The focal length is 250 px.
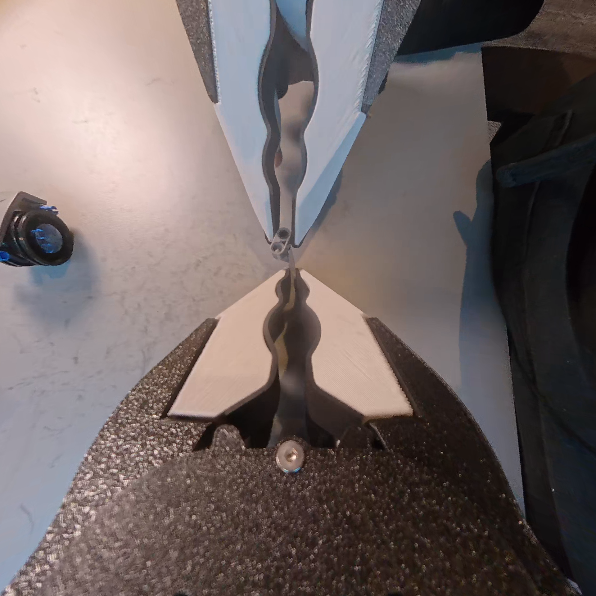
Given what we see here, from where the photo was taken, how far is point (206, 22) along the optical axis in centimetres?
9.6

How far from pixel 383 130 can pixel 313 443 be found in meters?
0.217

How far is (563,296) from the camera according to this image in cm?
11.7

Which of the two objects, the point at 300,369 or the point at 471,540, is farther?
the point at 300,369

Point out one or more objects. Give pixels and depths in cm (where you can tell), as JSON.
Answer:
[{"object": "thin pin", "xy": [291, 264]}, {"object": "pale table", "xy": [129, 129], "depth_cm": 17.7}]

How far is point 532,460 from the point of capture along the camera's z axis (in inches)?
5.28

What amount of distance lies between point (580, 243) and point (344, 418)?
13.8 cm

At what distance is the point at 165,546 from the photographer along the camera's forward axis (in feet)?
0.133

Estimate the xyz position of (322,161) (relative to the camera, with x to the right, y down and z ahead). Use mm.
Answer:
(11, -60, 111)

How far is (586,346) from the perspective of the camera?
10.9cm

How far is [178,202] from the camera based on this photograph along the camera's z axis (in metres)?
0.167

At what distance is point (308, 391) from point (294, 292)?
2.30 inches

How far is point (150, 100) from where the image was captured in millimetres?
184

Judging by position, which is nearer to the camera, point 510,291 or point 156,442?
point 156,442

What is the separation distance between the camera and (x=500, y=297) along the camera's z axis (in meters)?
0.154

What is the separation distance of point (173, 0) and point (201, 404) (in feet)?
1.041

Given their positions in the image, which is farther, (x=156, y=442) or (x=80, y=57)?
(x=80, y=57)

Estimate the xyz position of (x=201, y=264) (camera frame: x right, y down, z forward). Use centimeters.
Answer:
(-6.1, -2.1, 15.8)
